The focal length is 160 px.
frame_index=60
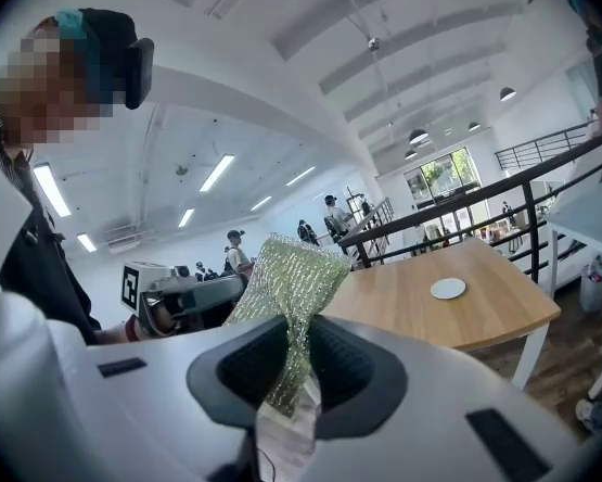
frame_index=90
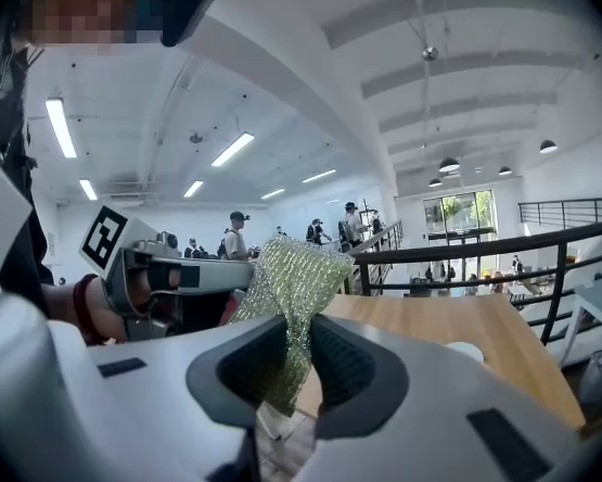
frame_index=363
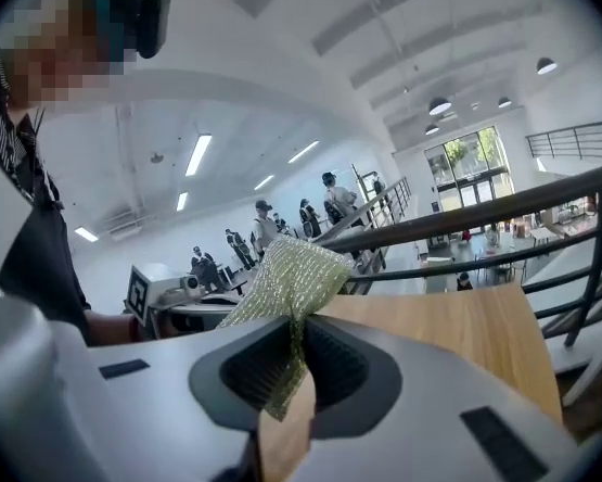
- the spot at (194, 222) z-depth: 4.97 metres
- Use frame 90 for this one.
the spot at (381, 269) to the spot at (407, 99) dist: 3.50 metres
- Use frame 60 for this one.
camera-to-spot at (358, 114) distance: 3.41 metres
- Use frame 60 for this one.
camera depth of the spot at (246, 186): 5.54 metres
